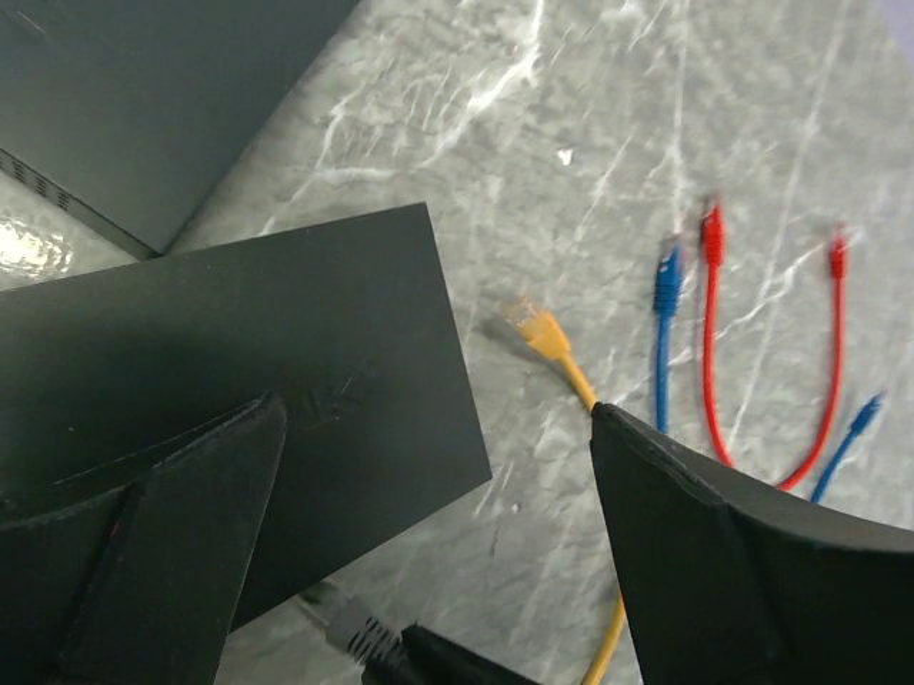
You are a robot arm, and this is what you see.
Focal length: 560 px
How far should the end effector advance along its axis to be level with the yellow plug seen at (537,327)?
7.7 cm
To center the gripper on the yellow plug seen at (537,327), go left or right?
right
